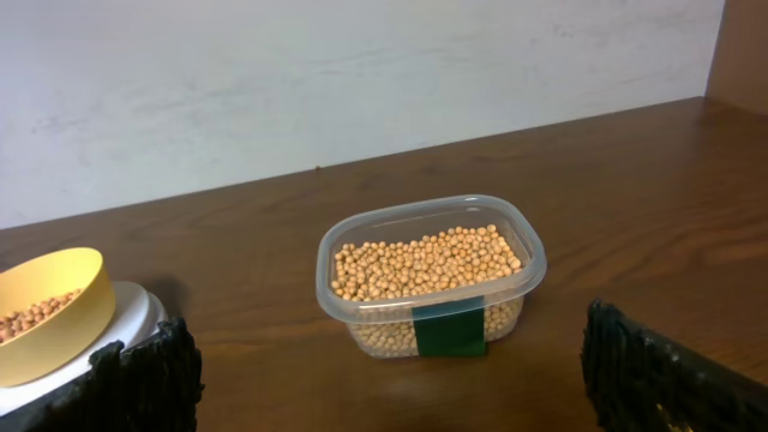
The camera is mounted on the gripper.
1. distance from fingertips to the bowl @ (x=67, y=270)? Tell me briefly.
The bowl @ (x=67, y=270) is located 14.6 in from the end effector's fingertips.
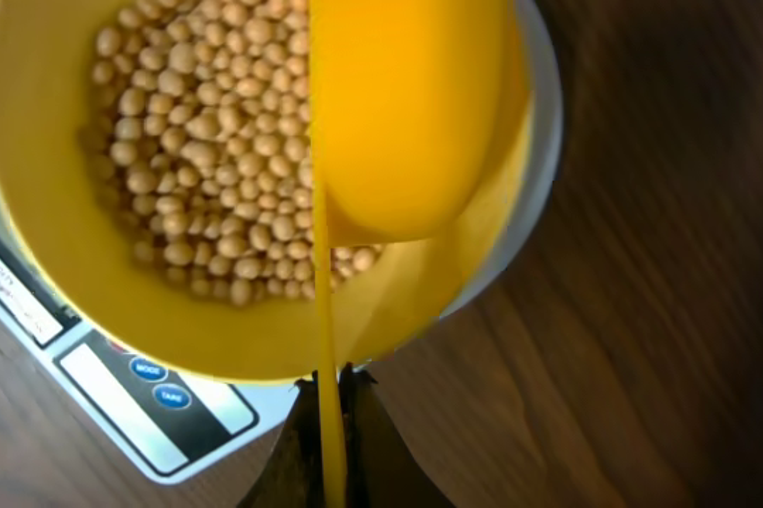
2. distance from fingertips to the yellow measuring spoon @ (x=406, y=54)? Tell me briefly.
The yellow measuring spoon @ (x=406, y=54) is located 3.0 in from the end effector's fingertips.
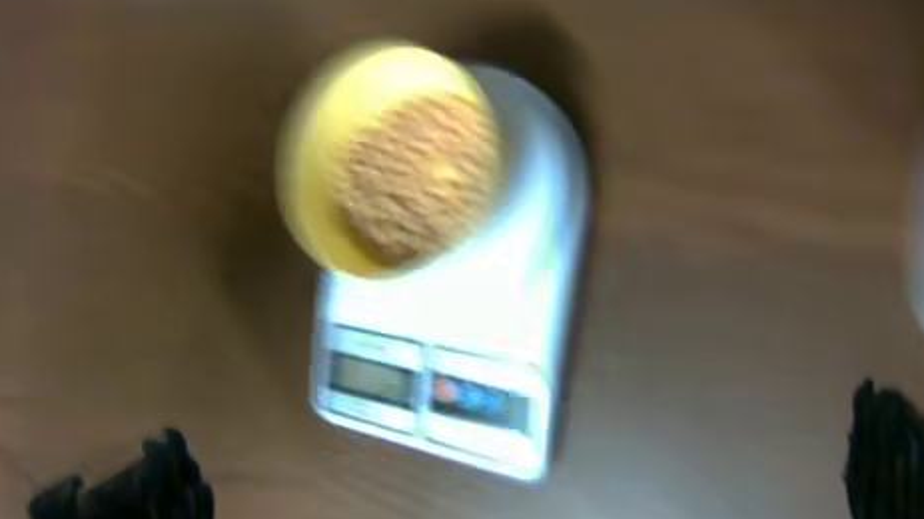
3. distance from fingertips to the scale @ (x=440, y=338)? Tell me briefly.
The scale @ (x=440, y=338) is located 10.8 in from the end effector's fingertips.
